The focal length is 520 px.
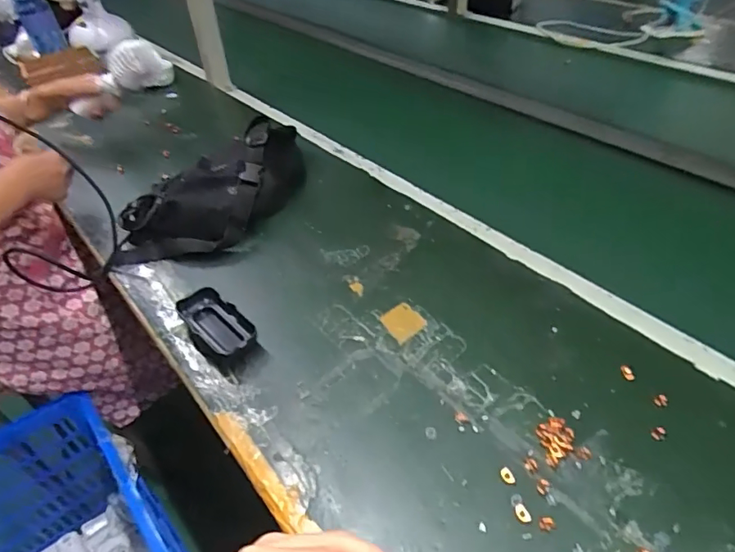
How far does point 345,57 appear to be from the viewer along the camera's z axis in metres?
1.283

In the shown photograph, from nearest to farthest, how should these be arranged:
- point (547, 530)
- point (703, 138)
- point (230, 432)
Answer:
1. point (547, 530)
2. point (230, 432)
3. point (703, 138)

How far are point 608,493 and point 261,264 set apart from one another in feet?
1.545

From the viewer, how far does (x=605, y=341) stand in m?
0.558

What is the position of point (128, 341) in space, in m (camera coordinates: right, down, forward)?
(-0.428, 0.116, 0.923)

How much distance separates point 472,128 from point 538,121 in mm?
136

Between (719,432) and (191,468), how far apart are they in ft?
3.451

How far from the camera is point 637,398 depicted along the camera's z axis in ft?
1.648

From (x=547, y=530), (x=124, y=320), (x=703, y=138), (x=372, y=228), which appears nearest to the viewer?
(x=547, y=530)

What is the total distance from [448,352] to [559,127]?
607mm

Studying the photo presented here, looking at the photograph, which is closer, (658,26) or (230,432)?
(230,432)

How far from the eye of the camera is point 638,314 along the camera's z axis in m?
0.583

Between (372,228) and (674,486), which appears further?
(372,228)

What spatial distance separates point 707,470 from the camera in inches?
17.66

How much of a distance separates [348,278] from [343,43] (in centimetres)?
85.0

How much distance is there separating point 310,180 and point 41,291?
451mm

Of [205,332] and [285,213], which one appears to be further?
[285,213]

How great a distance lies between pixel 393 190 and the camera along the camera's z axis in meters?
0.791

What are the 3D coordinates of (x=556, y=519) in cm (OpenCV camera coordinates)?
(15.7, 20.2, 42.9)

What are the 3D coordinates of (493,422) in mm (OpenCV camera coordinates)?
(122, 141, 500)

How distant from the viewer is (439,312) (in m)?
0.607

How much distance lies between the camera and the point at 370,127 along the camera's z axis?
1287 mm

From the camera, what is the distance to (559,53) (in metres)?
1.205
